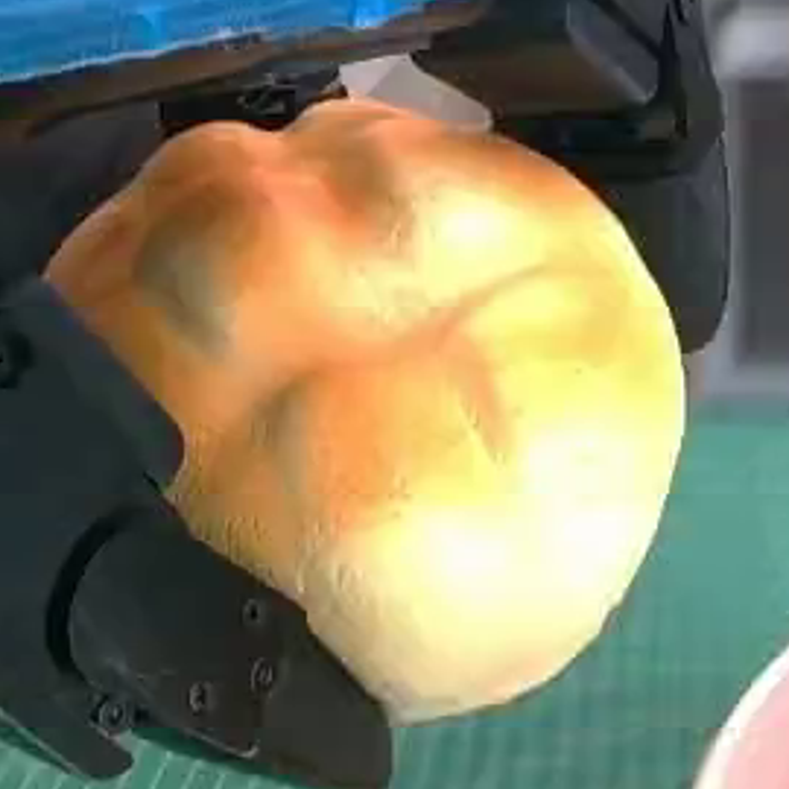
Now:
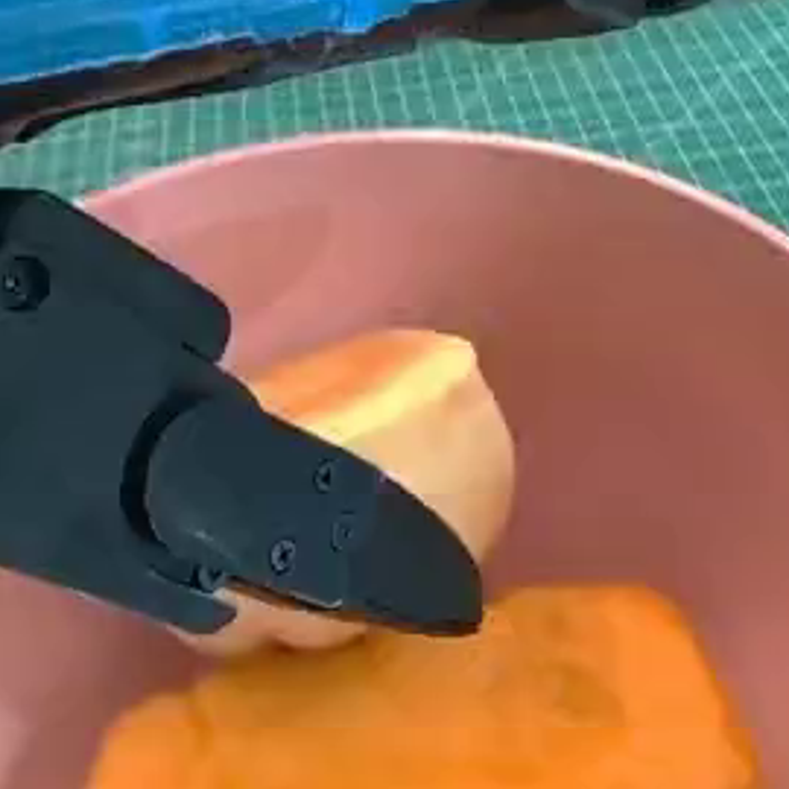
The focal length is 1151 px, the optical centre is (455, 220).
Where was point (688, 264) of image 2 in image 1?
out of view
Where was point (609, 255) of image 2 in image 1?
out of view
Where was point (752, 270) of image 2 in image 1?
out of view
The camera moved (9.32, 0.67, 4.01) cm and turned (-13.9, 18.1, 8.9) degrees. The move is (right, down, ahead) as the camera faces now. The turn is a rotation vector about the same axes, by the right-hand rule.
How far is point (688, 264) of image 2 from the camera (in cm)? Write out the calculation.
Match in image 1: out of view, so can't triangulate
Depth ≈ 22.7 cm
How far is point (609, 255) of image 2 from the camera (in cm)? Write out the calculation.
Match in image 1: out of view, so can't triangulate
Depth ≈ 23.6 cm
